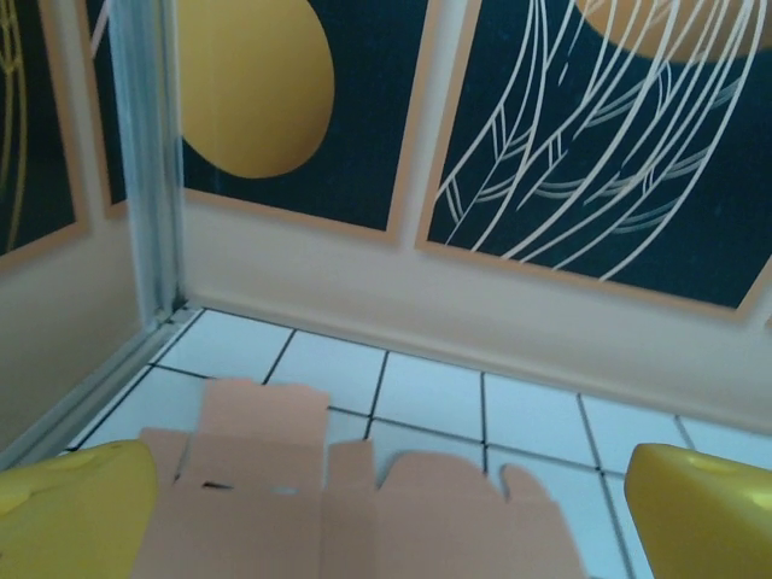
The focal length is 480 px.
Prompt: Is the paper box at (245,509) positioned to the left or right of the gripper in this frame?
Response: left

Prompt: Tell me whether the jaws would still fall short of the paper box once pushed 7 centimetres along their axis.
Response: yes

